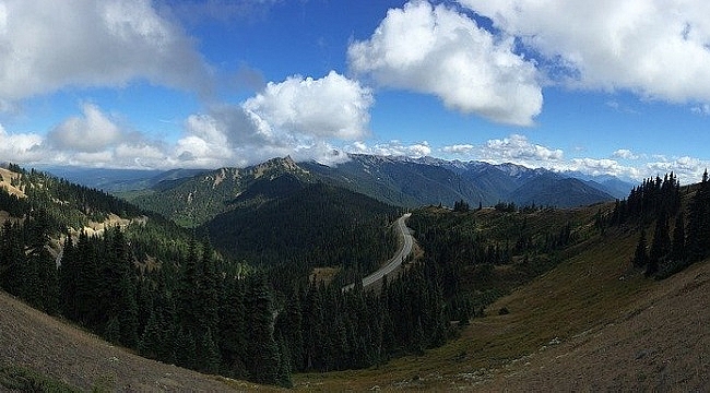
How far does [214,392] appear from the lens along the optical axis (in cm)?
3672

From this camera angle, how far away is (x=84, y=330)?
5700 cm

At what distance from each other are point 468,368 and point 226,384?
89.1 feet

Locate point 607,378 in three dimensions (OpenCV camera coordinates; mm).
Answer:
(14584, 10489, 25797)

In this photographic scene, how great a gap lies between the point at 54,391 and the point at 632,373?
2856 cm

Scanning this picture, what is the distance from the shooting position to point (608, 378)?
84.3 ft

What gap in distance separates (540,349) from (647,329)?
54.7ft

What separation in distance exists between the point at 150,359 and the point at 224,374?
11.5 meters

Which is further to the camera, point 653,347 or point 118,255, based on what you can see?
point 118,255

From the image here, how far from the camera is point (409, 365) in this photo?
7500 cm

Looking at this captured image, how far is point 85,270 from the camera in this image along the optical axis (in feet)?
212

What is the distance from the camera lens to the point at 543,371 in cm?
3559

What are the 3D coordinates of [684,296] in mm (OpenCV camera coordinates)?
(29589, 8980, 40188)

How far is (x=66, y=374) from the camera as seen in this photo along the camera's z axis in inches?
965

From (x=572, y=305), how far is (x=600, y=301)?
29.8ft

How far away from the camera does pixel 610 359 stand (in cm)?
3014

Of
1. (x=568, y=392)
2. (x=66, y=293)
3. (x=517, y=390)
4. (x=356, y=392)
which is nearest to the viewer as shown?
(x=568, y=392)

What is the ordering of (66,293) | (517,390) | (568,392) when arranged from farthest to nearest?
(66,293) > (517,390) > (568,392)

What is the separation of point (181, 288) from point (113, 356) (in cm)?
2387

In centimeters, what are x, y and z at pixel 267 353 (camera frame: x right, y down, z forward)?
(-1239, 2209, 6303)

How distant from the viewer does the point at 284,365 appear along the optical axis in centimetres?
6381

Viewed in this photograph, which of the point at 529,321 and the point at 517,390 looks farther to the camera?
the point at 529,321

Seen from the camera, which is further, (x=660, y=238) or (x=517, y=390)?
(x=660, y=238)
